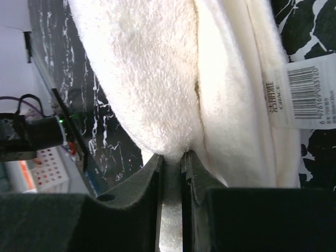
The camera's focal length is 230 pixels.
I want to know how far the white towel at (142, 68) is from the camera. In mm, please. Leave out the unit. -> 125
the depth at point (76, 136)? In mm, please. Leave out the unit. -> 460
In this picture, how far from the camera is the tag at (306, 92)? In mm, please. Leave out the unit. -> 96
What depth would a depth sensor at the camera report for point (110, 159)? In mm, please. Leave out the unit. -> 342
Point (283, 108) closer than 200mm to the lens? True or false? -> true
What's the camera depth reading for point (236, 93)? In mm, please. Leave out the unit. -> 106
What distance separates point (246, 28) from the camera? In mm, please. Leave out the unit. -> 104
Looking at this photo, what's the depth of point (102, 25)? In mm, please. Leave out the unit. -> 121
